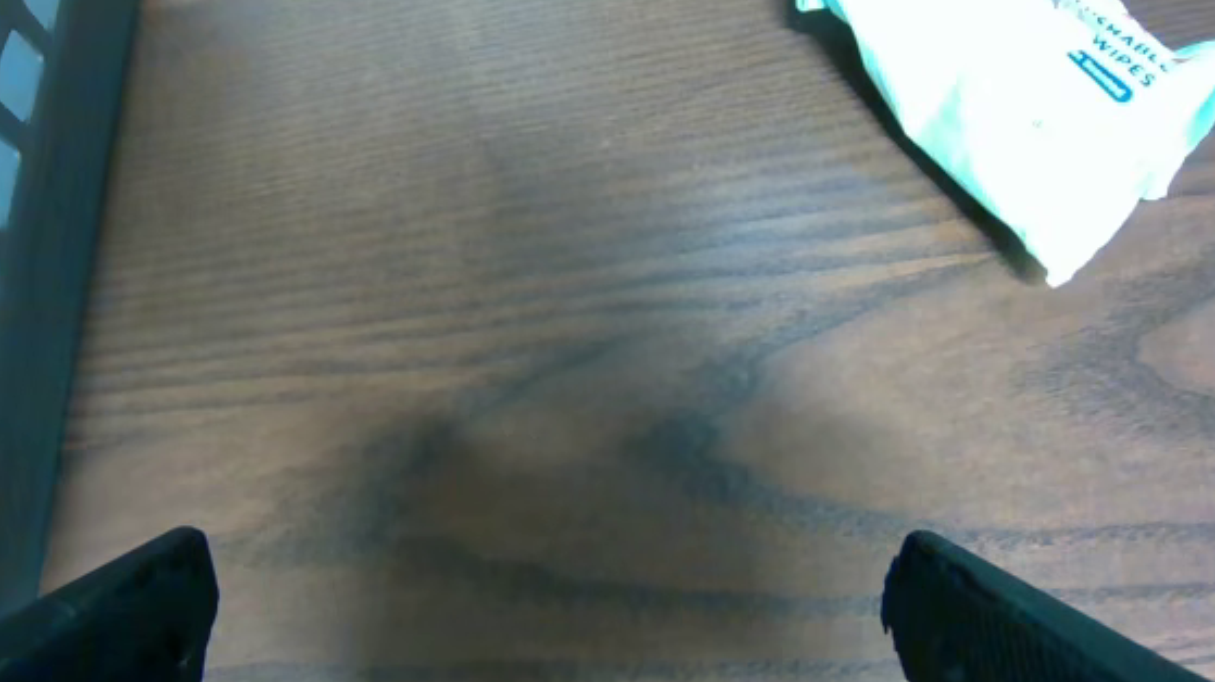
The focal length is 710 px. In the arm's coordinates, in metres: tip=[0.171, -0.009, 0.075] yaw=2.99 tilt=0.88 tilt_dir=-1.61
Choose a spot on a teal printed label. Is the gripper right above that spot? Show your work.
Teal printed label: pixel (1100, 77)
Where the gripper would land: (587, 600)
Error right in the picture ≈ 0.133 m
Error up in the picture ≈ 0.118 m
Picture right, in the arm's axes = (cos(yaw), sin(yaw)) = (cos(2.99), sin(2.99)) = (-0.989, 0.151)
Picture up, in the arm's axes = (-sin(yaw), cos(yaw)) = (-0.151, -0.989)
Move = error right × picture right + error up × picture up = 0.133 × (-0.989, 0.151) + 0.118 × (-0.151, -0.989) = (-0.149, -0.097) m
Goal = tip + move = (0.171, -0.009) + (-0.149, -0.097) = (0.022, -0.106) m
Length of the move = √((-0.149)² + (-0.097)²) = 0.178 m
Lined up (within 0.02 m)? 0.178 ≥ 0.02, so no
